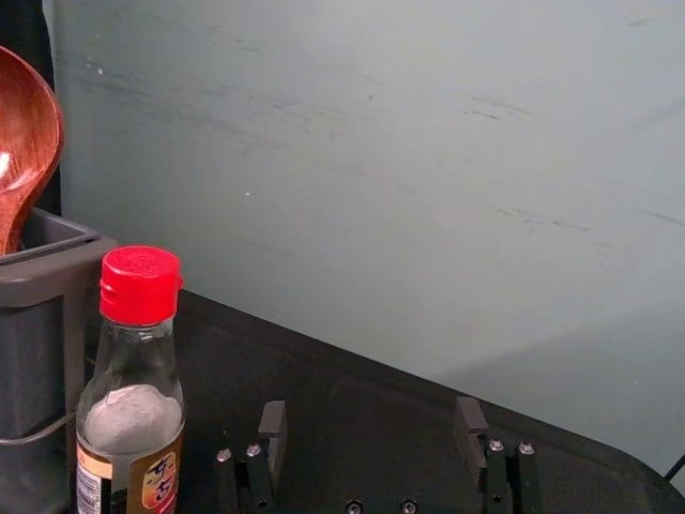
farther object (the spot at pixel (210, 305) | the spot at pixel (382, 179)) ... spot at pixel (382, 179)
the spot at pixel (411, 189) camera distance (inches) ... 26.6
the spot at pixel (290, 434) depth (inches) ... 13.0
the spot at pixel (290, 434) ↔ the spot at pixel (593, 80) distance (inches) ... 22.9
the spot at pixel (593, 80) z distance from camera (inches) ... 22.1
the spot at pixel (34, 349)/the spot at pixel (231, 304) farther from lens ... spot at pixel (231, 304)
